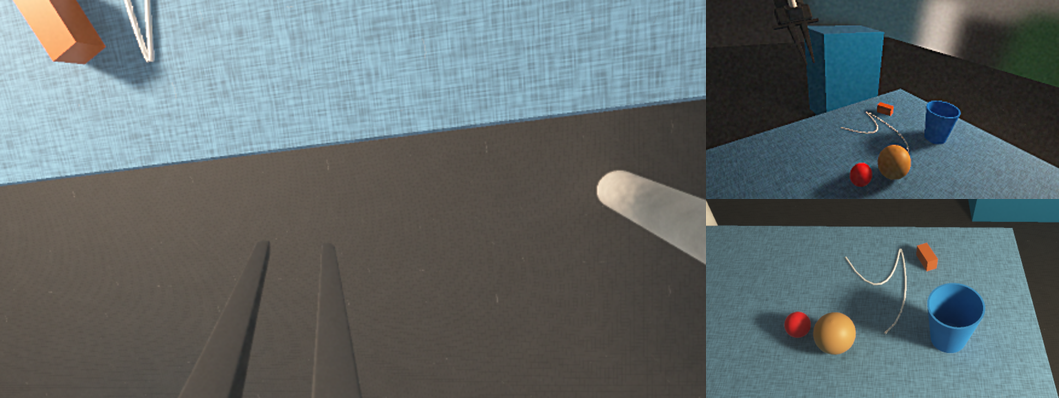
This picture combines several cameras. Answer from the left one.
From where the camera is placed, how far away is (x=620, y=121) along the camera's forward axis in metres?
0.988

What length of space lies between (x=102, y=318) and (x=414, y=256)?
1026mm

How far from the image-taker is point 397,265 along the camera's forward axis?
115.5 centimetres

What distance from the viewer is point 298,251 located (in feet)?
3.915

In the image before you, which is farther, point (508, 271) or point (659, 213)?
point (508, 271)

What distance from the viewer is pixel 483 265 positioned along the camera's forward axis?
43.96 inches

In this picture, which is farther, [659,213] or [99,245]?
[99,245]

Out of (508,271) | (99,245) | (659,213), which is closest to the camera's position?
(659,213)

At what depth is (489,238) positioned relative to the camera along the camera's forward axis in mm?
1098

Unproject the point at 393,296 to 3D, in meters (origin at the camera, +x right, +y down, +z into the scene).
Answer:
(0.112, 0.270, 1.178)

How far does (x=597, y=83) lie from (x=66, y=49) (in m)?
0.313

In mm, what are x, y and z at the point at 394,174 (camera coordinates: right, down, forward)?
(108, -62, 1099)

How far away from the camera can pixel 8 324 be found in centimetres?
143.0

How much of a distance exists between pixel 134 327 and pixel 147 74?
1.302 meters

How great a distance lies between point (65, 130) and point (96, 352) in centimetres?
138.8

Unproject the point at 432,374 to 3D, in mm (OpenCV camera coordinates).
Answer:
(224, 496, 1212)

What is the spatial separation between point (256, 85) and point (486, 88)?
141 millimetres

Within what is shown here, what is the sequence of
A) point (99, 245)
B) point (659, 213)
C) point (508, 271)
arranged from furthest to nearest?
point (99, 245) → point (508, 271) → point (659, 213)

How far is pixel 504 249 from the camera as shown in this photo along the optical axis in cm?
109.9

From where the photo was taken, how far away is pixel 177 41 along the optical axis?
27.0 centimetres

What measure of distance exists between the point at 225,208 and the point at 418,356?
2.246ft

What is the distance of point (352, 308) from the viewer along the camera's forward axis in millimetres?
1205
